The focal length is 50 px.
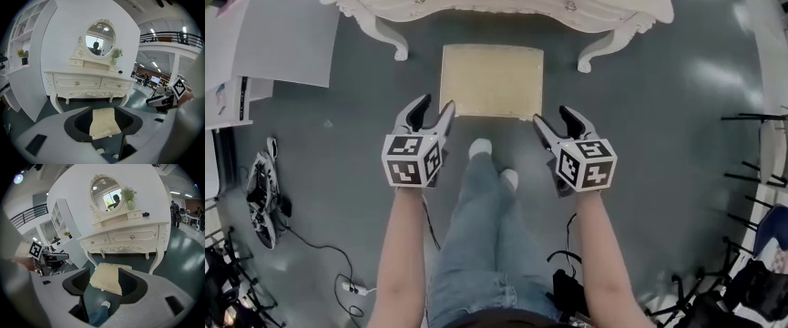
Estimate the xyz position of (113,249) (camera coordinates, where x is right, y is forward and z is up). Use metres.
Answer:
(0.100, 0.471, -0.046)

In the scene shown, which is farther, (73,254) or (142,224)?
(73,254)

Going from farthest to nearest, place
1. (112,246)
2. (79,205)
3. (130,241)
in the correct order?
(79,205) → (112,246) → (130,241)

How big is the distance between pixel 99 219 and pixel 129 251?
0.814 m

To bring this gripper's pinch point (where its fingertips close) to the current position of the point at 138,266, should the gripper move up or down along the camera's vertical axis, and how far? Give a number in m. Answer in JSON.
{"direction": "down", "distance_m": 0.328}

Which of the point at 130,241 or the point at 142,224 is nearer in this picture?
the point at 142,224

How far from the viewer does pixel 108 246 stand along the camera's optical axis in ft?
1.604

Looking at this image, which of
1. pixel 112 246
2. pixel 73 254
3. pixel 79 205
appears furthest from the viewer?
pixel 73 254

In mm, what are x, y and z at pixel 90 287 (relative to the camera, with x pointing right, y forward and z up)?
(-217, 673, -754)

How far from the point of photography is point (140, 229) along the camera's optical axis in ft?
0.860

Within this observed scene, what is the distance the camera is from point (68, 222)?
3.042ft

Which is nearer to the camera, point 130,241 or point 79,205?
point 130,241

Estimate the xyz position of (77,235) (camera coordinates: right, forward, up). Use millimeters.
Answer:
(-647, 1134, 242)

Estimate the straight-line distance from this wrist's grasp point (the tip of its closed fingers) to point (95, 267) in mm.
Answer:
1034

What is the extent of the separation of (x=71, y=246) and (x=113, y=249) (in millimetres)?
979

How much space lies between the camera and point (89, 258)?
30.36 inches

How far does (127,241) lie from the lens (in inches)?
14.45

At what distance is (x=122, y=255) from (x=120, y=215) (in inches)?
31.16

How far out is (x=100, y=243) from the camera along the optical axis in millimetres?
513

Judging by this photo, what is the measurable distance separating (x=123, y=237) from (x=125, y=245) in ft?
0.236

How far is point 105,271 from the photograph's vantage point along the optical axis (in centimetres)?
41.4

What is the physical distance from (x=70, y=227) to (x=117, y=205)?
1.070 meters

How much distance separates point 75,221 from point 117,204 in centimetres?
101.9

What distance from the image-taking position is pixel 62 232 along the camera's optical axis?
1.298m

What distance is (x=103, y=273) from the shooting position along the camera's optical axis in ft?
1.324

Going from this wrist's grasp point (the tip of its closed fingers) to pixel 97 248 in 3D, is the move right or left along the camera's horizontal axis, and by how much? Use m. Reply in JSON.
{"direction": "left", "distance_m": 0.054}

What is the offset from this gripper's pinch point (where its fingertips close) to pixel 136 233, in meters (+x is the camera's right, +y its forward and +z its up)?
(0.233, 0.181, 0.133)
